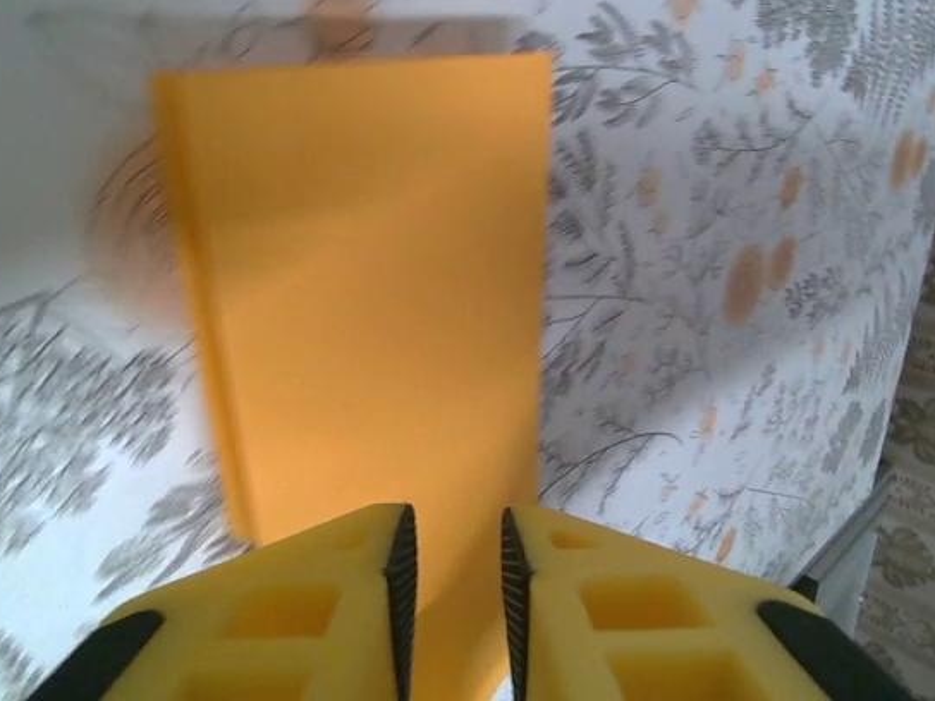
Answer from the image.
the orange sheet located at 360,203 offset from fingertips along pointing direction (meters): 0.067
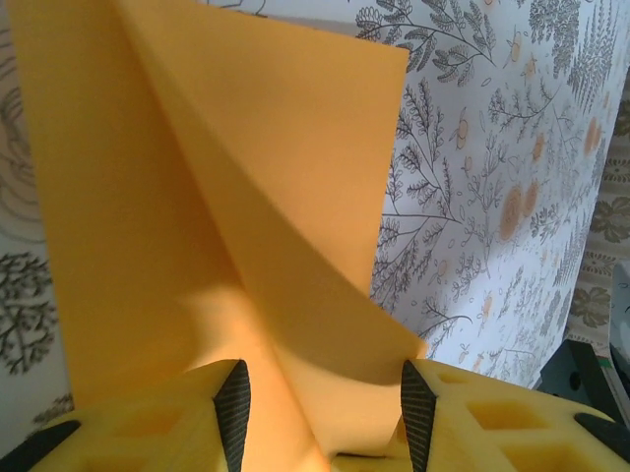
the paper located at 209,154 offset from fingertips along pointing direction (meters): 0.017
